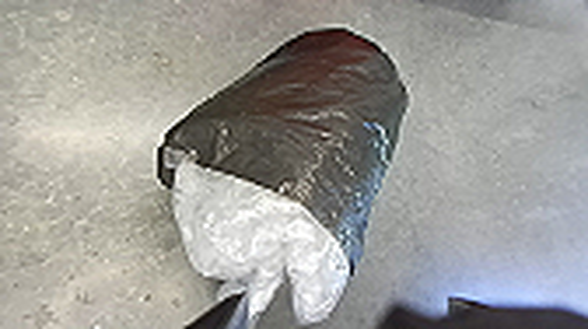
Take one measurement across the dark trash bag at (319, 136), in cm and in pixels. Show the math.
Actual size ≈ 21.9 cm
Edge pixels: (218, 91), (385, 165)
Size in the image = sqrt((385 - 218)^2 + (165 - 91)^2) = 183 px
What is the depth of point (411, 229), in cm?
67.5
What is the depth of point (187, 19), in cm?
58.7
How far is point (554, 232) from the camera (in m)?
0.860
